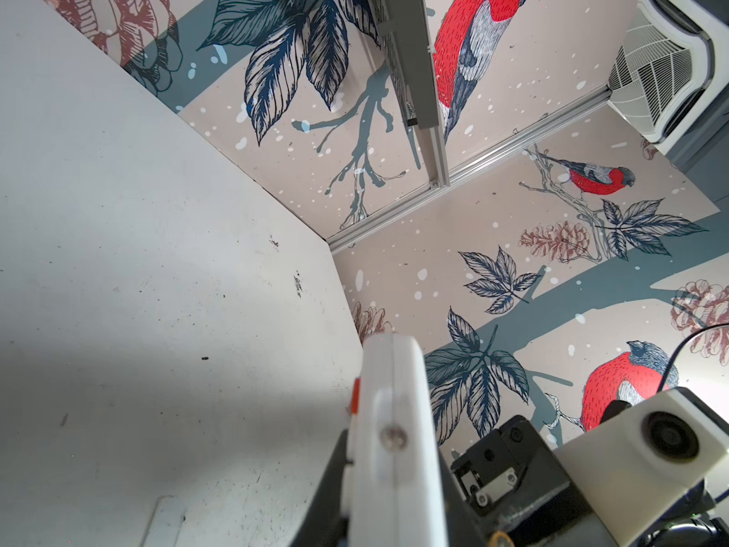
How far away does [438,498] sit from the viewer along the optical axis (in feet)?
0.205

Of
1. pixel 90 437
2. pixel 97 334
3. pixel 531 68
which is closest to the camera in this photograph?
pixel 90 437

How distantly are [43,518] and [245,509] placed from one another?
160 millimetres

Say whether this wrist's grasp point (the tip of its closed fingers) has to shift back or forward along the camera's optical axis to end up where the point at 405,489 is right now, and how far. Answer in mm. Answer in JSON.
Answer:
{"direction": "back", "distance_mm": 41}

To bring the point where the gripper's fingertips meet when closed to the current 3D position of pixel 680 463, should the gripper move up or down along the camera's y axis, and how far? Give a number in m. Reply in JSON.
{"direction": "down", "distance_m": 0.037}

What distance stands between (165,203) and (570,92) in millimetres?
1014

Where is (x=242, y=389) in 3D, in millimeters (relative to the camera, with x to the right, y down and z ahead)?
(-141, 126, 373)

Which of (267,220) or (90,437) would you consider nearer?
(90,437)

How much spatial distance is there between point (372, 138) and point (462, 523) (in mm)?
765

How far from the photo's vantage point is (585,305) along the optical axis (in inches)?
28.81

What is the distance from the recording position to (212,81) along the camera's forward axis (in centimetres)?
51.5

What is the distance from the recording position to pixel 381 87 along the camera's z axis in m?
0.634

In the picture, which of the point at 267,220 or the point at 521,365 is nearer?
the point at 267,220

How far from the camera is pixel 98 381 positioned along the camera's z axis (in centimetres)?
24.3

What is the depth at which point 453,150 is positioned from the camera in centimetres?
86.1

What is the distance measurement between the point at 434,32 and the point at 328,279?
0.565 meters

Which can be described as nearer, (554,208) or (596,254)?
(596,254)

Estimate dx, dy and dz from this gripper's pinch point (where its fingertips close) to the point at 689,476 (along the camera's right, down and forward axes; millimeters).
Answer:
(148, 40, 42)

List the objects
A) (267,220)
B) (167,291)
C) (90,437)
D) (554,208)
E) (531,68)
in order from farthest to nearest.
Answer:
(554,208), (531,68), (267,220), (167,291), (90,437)

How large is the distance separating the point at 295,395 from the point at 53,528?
0.289m

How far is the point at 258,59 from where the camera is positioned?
514 mm

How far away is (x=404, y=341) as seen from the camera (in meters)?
0.075

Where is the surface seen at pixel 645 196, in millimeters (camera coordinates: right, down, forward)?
(725, -186, 740)

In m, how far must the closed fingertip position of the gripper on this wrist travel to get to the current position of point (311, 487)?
0.386

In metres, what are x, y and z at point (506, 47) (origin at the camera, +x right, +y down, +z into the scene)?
(0.313, -0.463, 0.645)

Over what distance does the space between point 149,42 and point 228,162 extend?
18.6cm

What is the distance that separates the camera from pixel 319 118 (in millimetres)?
648
